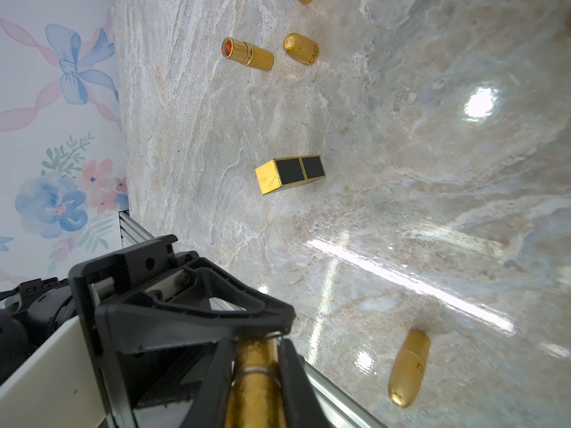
Does the spot at pixel <219, 345> appear closer to the camera than the spot at pixel <285, 67> in this picture? Yes
How far is the spot at pixel <31, 77> from me, looking through this camera? Roughly is fine. 43 cm
How far is the spot at pixel <52, 264> from where the picture was taken? Roughly is fine. 54 cm
From this vantage point, how far off is the spot at pixel <481, 276>? Roughly is fine. 19 cm
